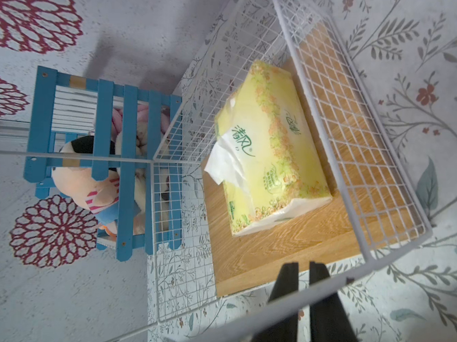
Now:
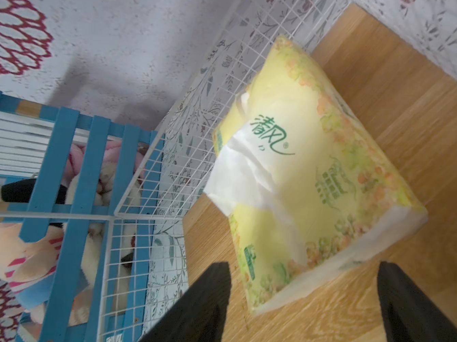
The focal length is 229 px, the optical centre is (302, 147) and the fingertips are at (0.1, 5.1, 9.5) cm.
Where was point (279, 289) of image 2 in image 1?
[244, 226]
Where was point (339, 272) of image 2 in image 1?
[281, 221]
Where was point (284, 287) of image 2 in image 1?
[247, 226]
